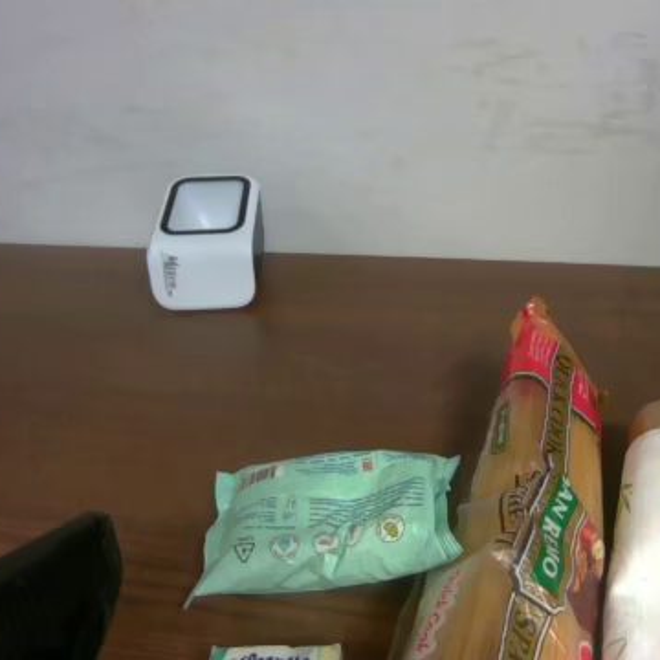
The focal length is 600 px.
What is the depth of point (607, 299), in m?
0.55
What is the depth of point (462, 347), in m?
0.47
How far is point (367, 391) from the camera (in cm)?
42.4
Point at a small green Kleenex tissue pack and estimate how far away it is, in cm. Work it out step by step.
Location: (332, 519)
Opposite edges: (209, 531), (445, 512)
Span in pixels = √((445 - 209)² + (531 - 512)²) = 237 px
Actual span ≈ 11.5 cm
Distance from the camera = focal length · actual span / span in pixels = 600 · 11.5 / 237 = 29.1 cm
